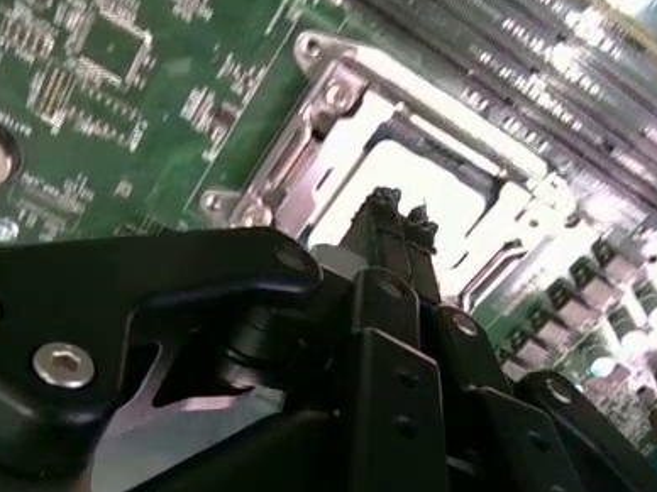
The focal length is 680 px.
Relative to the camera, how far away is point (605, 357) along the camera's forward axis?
0.734 feet

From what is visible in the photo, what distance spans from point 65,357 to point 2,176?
0.485 feet

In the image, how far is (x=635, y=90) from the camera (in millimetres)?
183

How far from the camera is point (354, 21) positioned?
0.178 m

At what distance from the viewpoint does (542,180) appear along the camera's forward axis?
0.198 m

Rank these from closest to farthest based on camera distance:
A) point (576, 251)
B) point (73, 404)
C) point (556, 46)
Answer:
point (73, 404), point (556, 46), point (576, 251)

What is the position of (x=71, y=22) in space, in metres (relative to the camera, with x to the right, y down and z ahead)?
(-0.068, -0.059, 0.182)

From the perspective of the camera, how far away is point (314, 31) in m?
0.180

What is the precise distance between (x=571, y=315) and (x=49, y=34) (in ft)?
0.580

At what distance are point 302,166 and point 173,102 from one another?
4.0 centimetres

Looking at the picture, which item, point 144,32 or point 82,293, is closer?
point 82,293

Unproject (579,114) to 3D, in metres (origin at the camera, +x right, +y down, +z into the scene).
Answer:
(0.069, -0.036, 0.187)

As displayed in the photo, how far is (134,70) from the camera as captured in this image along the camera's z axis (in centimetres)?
18.8

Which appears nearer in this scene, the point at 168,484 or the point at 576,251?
the point at 168,484

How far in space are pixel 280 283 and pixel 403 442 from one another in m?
0.037

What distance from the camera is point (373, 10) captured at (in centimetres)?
17.5

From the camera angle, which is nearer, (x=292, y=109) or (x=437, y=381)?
(x=437, y=381)

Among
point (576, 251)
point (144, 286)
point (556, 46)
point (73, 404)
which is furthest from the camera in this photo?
point (576, 251)

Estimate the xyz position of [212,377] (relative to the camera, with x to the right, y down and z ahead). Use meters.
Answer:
(-0.019, 0.021, 0.107)

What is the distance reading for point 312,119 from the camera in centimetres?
18.9

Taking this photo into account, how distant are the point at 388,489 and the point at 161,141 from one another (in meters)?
0.151

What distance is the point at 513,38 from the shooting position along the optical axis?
0.580 ft

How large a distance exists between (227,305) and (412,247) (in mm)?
58
